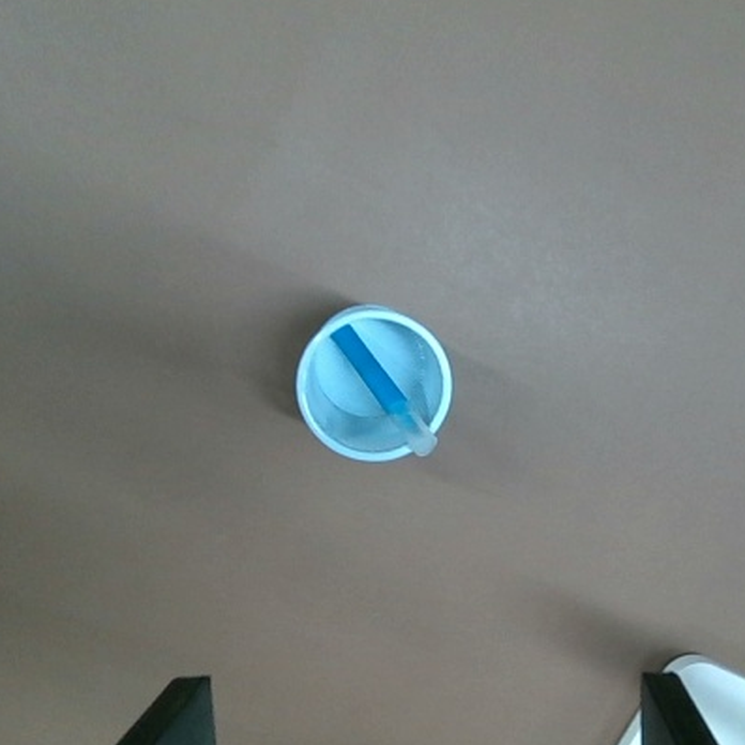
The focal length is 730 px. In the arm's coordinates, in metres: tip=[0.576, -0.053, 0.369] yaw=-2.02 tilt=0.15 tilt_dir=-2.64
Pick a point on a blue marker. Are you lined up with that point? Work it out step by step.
Blue marker: at (361, 348)
Going straight down, the gripper lands at: (390, 405)
Gap right in the picture ≈ -0.019 m
Gap up in the picture ≈ 0.045 m
Picture right, in the arm's axes = (cos(yaw), sin(yaw)) = (cos(-2.02), sin(-2.02)) = (-0.434, -0.901)
Picture up, in the arm's axes = (-sin(yaw), cos(yaw)) = (0.901, -0.434)
Move = gap right · picture right + gap up · picture up = -0.019 · (-0.434, -0.901) + 0.045 · (0.901, -0.434) = (0.049, -0.002) m
Target = tip + move = (0.576, -0.053) + (0.049, -0.002) = (0.625, -0.055) m
Distance to move = √(0.049² + (-0.002)²) = 0.049 m
Lined up (within 0.02 m)? 0.049 ≥ 0.02, so no
